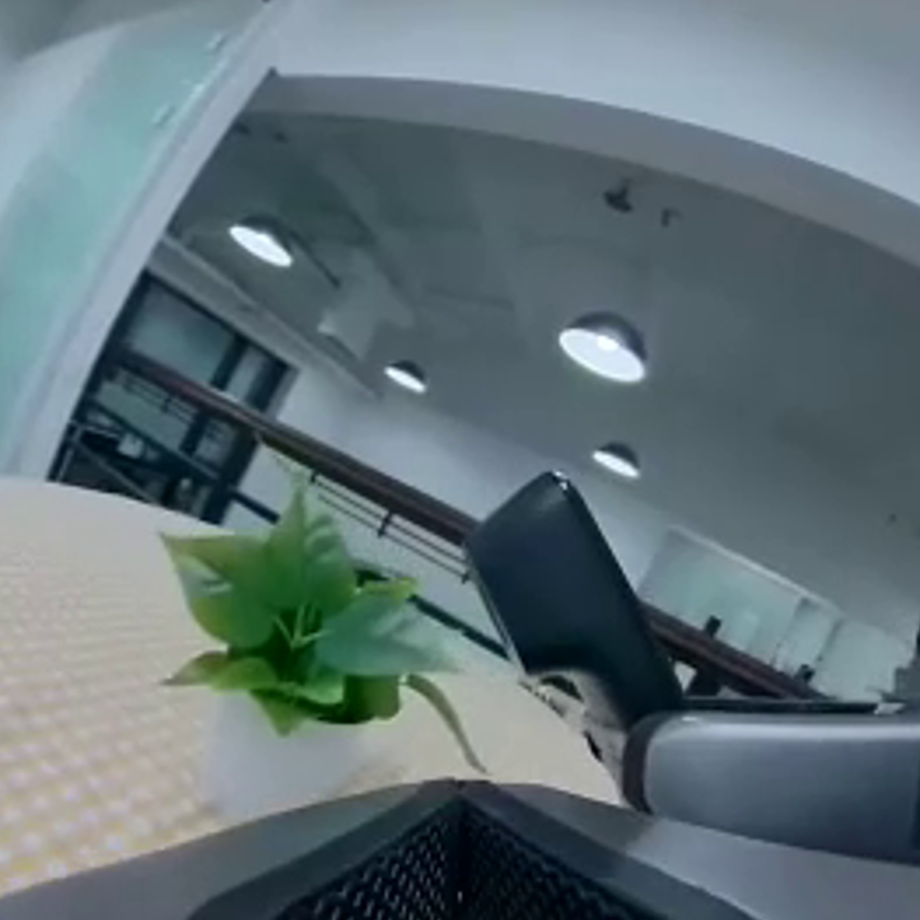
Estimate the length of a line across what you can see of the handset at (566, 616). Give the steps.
True size: about 3.1 cm
Endpoints: (511, 646), (628, 583)
Apparent size = sqrt((628 - 511)^2 + (646 - 583)^2) = 133 px
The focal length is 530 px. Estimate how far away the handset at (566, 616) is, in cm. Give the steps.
Depth = focal length * true size / apparent size = 530 * 3.1 / 133 = 12.4 cm
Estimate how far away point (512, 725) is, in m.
0.714
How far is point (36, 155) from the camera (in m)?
1.576
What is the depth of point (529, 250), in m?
4.181
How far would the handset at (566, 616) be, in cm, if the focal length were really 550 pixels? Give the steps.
Depth = focal length * true size / apparent size = 550 * 3.1 / 133 = 12.8 cm
